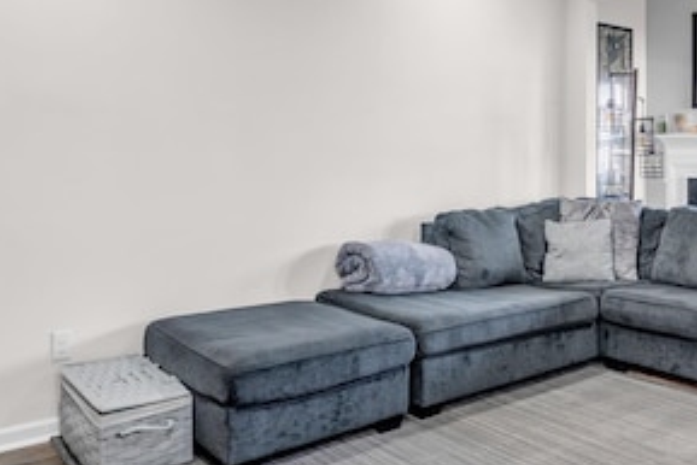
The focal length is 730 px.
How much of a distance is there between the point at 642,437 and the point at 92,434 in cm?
224

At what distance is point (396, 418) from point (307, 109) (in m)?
1.66

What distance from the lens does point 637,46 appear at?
6049mm

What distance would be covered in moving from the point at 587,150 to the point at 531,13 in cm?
108

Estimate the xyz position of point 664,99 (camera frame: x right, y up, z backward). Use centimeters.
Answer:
(279, 118, -629)

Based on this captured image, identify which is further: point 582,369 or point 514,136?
point 514,136

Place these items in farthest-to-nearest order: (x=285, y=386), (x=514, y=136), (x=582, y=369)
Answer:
(x=514, y=136) > (x=582, y=369) > (x=285, y=386)

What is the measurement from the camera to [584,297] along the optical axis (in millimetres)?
4073

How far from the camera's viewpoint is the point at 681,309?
3.80 meters

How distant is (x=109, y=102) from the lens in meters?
3.25

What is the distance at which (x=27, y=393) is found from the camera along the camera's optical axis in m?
3.18

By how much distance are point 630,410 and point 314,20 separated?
99.9 inches

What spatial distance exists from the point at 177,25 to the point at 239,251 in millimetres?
1149

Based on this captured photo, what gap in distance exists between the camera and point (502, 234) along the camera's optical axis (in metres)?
4.43

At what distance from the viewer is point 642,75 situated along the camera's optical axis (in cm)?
618

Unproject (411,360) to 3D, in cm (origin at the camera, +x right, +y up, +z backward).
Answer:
(29, -56, -334)

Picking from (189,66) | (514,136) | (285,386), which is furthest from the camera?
(514,136)

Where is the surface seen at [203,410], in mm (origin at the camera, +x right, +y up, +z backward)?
(-556, -680, -2939)

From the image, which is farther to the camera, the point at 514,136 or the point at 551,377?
the point at 514,136

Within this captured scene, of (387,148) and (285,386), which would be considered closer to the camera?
(285,386)

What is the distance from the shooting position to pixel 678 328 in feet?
12.5

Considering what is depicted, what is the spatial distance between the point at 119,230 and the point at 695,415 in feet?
9.12

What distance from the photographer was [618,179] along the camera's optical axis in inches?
228
